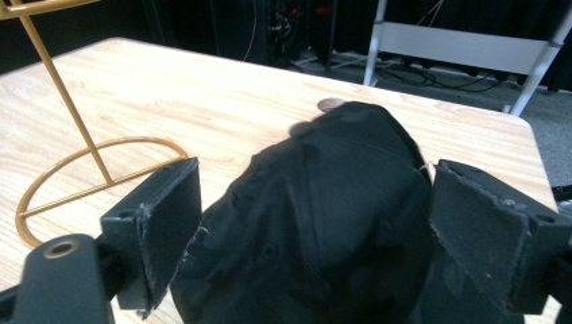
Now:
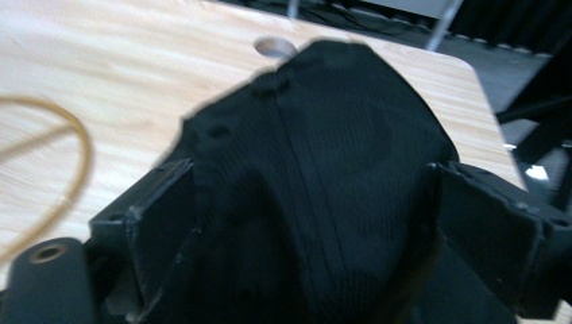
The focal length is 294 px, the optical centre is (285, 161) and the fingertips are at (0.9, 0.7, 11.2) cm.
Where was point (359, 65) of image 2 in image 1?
[367, 120]
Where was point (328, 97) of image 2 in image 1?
[336, 140]
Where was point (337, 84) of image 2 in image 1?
[345, 131]
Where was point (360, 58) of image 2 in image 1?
[370, 115]
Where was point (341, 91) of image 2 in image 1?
[346, 136]
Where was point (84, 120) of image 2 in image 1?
[190, 155]
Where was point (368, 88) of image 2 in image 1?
[366, 135]
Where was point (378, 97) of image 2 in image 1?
[372, 141]
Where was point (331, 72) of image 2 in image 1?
[345, 123]
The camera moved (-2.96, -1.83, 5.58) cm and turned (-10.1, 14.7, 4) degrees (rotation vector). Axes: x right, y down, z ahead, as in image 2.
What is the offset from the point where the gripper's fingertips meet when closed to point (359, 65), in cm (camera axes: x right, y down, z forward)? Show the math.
In image 1: (367, 120)
Lens distortion: small
Without the rotation = (367, 120) rotated by (10.1, -14.7, -4) degrees = (286, 64)
Disparity in x = 286 - 359 = -73 px
Pixels from centre = 286 - 285 = 1 px
Depth = (focal length · move right - pixels from centre · move ahead) / disparity = (294 · (-2.96) - 1 · 5.58) / (-73) = (-870.24 - 5.58) / (-73) = -875.82 / (-73) = 12.0 cm
Right of the camera = (x - centre x) · depth / focal length = (359 - 285) · 12.0 / 294 = 3.0 cm
Down from the camera = (y - centre y) · depth / focal length = (65 - 161) · 12.0 / 294 = -3.9 cm
Offset = (right, down, depth) - fingertips = (3.0, -3.9, 12.0) - (0.9, 0.7, 11.2) = (2.1, -4.6, 0.8) cm
Between the fingers? no
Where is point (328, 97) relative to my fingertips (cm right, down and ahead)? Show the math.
In image 1: (336, 140)
Lens distortion: small
Without the rotation = (336, 140) rotated by (10.1, -14.7, -4) degrees = (257, 86)
Disparity in x = 257 - 328 = -71 px
Pixels from centre = 257 - 285 = -28 px
Depth = (focal length · move right - pixels from centre · move ahead) / disparity = (294 · (-2.96) - (-28) · 5.58) / (-71) = (-870.24 - (-156.24)) / (-71) = -714 / (-71) = 10.1 cm
Right of the camera = (x - centre x) · depth / focal length = (328 - 285) · 10.1 / 294 = 1.5 cm
Down from the camera = (y - centre y) · depth / focal length = (97 - 161) · 10.1 / 294 = -2.2 cm
Offset = (right, down, depth) - fingertips = (1.5, -2.2, 10.1) - (0.9, 0.7, 11.2) = (0.6, -2.9, -1.1) cm
Between the fingers? no
